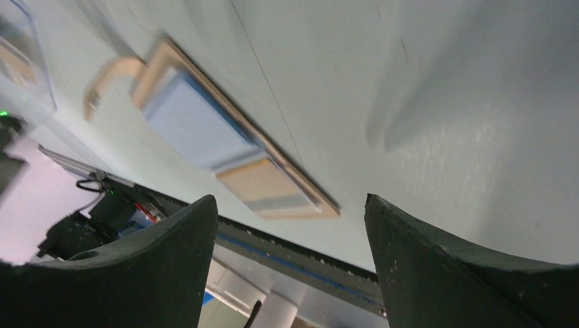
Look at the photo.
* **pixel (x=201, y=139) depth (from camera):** 0.212 m
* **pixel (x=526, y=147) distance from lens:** 0.110 m
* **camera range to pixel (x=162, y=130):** 0.230 m
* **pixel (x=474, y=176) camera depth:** 0.132 m
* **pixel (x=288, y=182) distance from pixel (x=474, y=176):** 0.112 m
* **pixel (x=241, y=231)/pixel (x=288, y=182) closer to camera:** Pixel (x=288, y=182)
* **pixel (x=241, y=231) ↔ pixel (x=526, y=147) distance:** 0.336 m
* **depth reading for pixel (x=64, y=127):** 0.408 m
